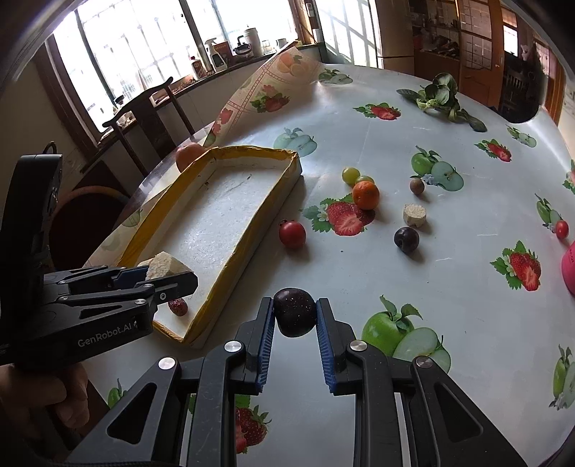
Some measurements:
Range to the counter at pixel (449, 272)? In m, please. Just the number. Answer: 0.193
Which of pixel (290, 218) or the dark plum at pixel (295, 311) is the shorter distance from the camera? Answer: dark plum at pixel (295, 311)
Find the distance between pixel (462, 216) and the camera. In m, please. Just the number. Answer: 0.228
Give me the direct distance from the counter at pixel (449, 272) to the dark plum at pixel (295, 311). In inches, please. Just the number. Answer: 7.3
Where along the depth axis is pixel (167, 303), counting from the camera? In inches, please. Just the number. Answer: 9.7
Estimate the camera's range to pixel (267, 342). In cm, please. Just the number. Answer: 8.7
